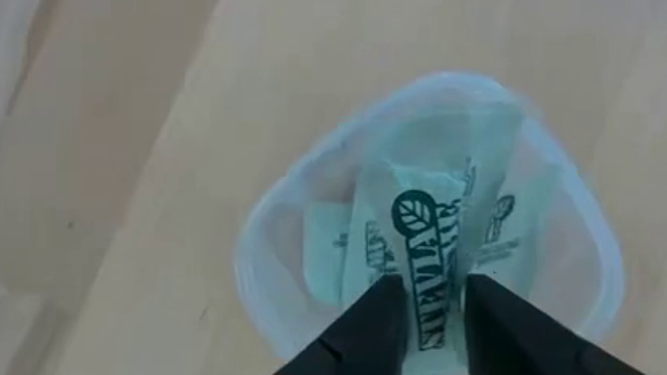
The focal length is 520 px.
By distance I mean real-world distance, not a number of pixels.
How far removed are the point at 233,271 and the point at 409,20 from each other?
10.4 cm

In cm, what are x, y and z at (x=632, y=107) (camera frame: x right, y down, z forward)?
(10.8, -2.9, 18.0)

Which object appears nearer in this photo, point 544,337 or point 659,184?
point 544,337

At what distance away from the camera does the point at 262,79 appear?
7.01 inches

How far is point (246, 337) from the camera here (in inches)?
7.05

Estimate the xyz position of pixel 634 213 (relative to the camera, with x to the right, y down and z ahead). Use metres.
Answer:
(0.109, 0.009, 0.181)

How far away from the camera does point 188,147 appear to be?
17.8cm

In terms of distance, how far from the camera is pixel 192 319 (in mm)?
179

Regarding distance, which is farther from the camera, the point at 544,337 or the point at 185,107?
the point at 185,107

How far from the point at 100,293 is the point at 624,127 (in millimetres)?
191

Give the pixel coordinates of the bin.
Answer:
[576,219]

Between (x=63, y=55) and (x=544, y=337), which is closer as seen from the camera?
(x=544, y=337)

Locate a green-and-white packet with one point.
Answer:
(417,227)

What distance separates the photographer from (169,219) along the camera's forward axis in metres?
0.178

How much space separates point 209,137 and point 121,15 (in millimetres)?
49

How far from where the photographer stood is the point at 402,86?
179 mm

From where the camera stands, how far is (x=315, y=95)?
17.8cm

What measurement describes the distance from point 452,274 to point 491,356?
1.27 inches

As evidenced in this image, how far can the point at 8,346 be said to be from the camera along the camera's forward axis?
0.584ft
